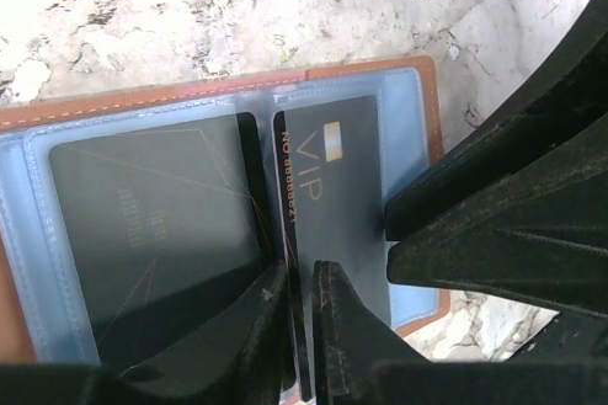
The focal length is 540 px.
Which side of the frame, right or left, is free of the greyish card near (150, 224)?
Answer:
right
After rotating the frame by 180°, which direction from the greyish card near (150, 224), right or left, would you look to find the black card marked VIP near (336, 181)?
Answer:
left
